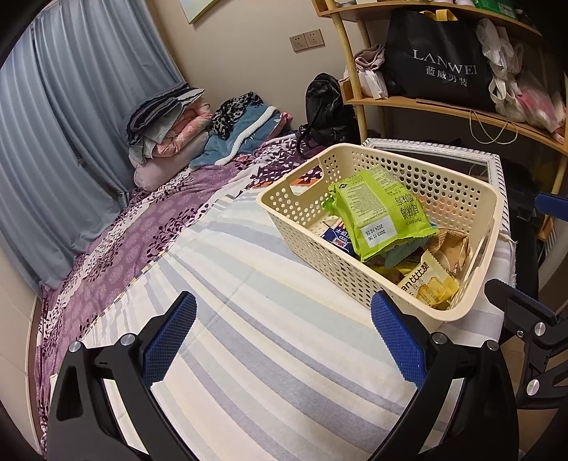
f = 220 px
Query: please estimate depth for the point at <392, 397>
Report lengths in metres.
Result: 0.153
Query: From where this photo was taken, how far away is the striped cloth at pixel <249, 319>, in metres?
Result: 0.289
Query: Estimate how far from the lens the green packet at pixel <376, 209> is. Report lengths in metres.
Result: 0.187
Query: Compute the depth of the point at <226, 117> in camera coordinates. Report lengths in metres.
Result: 1.095
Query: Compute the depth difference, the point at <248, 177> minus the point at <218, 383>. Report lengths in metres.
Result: 0.634
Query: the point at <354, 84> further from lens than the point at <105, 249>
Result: nope
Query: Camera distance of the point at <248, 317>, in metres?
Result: 0.292
